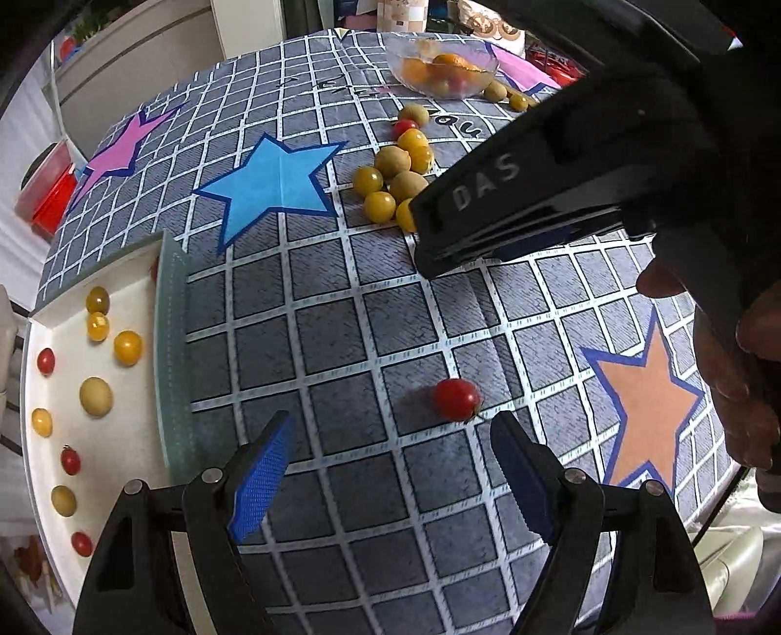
Operator: Depth of the white tray at pixel 141,415 from the viewer? Answer in centimetres.
Robot: I'd estimate 13.5 centimetres.
Operator: the lone red cherry tomato at pixel 457,399 how wide
Answer in centimetres.
Robot: 2.3 centimetres wide.
Operator: Q: distance between the white tray at pixel 141,415 and the lone red cherry tomato at pixel 457,399? Answer in centimetres.
Robot: That's roughly 18.9 centimetres.
